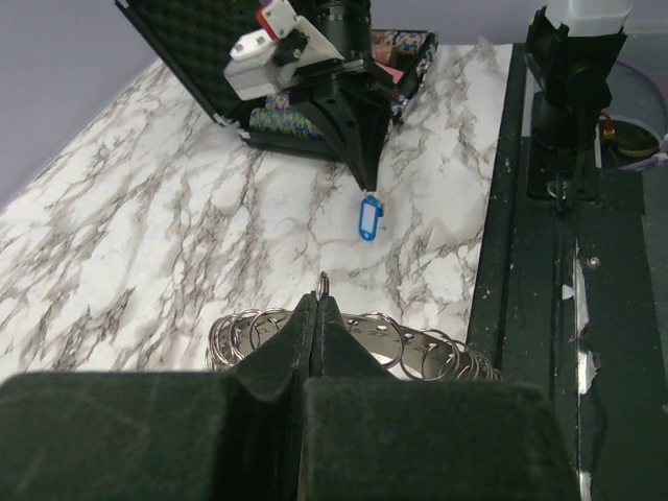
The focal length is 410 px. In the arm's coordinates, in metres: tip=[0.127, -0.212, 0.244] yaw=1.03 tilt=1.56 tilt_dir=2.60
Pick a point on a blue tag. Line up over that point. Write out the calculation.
Blue tag: at (372, 209)
Going straight down, the gripper lands at: (385, 457)
Gap right in the image ≈ 0.009 m (as if seen from straight overhead; perspective puts the point's pixel left of the landing spot)
Gap up in the image ≈ 0.218 m
Image right, in the arm's axes = (cos(yaw), sin(yaw)) = (cos(1.03), sin(1.03)) = (0.515, 0.857)
Image up, in the arm's axes = (-sin(yaw), cos(yaw)) = (-0.857, 0.515)
Move = gap right · image right + gap up · image up = 0.009 · (0.515, 0.857) + 0.218 · (-0.857, 0.515) = (-0.182, 0.120) m
Target = tip + move = (0.127, -0.212) + (-0.182, 0.120) = (-0.055, -0.092) m
Distance to move = √((-0.182)² + 0.120²) = 0.218 m
Lined up to begin with (within 0.02 m)? 0.218 ≥ 0.02, so no
